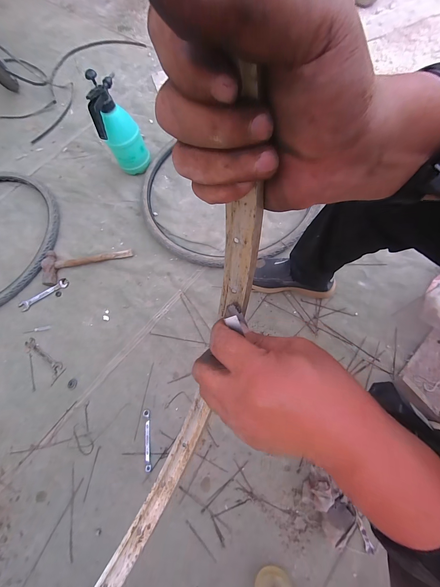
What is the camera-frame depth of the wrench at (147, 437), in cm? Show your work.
Edges: (146, 409), (148, 473)
Actual span parallel to the image plane ~ 16.4 cm
Span in pixels = sqrt((148 - 146)**2 + (473 - 409)**2) = 64 px
Focal length ~ 240 px
Depth = focal length * actual span / span in pixels = 240 * 16.4 / 64 = 61.5 cm
